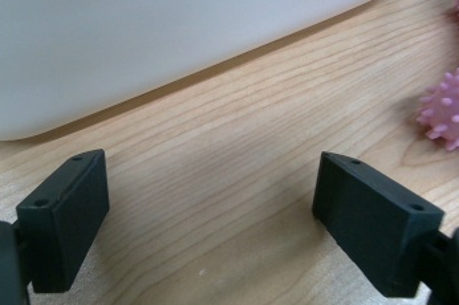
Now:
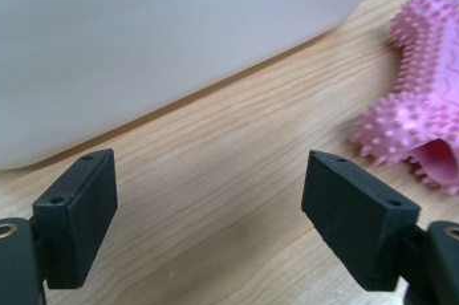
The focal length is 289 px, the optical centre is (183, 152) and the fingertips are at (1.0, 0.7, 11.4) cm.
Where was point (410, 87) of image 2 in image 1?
out of view
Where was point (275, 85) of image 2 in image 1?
[318, 57]
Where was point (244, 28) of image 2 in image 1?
out of view
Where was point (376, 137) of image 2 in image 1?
[456, 113]
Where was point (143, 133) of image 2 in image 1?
[167, 105]
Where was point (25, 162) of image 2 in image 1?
[27, 133]
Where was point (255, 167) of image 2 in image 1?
[299, 148]
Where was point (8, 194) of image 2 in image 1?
[6, 170]
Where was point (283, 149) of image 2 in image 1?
[331, 128]
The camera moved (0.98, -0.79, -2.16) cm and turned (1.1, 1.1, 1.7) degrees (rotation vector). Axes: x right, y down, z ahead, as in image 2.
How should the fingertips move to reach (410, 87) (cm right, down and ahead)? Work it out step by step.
Same point in image 1: out of view, so can't triangulate
Depth ≈ 13.7 cm
Right of the camera ≈ 10.9 cm
Down from the camera ≈ -3.2 cm
Offset = (right, down, depth) - fingertips = (10.9, -3.2, 13.7) - (1.0, 0.7, 11.4) = (9.9, -3.9, 2.3) cm
Between the fingers? no
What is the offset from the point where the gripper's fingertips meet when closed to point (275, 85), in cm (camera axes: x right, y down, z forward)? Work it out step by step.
Same point in image 1: (318, 57)
Lens distortion: small
With the camera's turn undone = (318, 57) rotated by (-1.1, -1.1, -1.7) degrees = (308, 60)
Shift in x = 308 - 275 = 33 px
Pixels from centre = 308 - 183 = 125 px
Depth = (focal length × move right - pixels from centre × move ahead) / shift = (289 × 0.98 - 125 × (-2.16)) / 33 = (283.22 - (-270)) / 33 = 553.22 / 33 = 16.8 cm
Right of the camera = (x - centre x) × depth / focal length = (275 - 183) × 16.8 / 289 = 5.3 cm
Down from the camera = (y - centre y) × depth / focal length = (85 - 152) × 16.8 / 289 = -3.9 cm
Offset = (right, down, depth) - fingertips = (5.3, -3.9, 16.8) - (1.0, 0.7, 11.4) = (4.3, -4.6, 5.4) cm
Between the fingers? no
